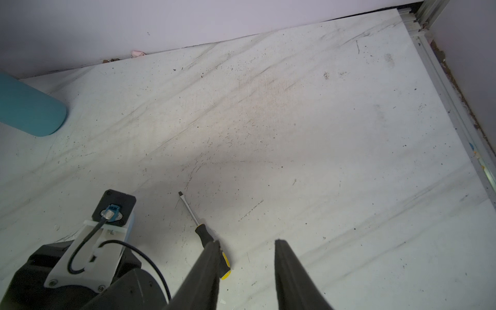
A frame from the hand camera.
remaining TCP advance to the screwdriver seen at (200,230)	0.140 meters.
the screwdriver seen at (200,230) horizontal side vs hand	Left.
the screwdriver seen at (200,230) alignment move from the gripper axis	Left 0.075 meters, then down 0.151 meters.
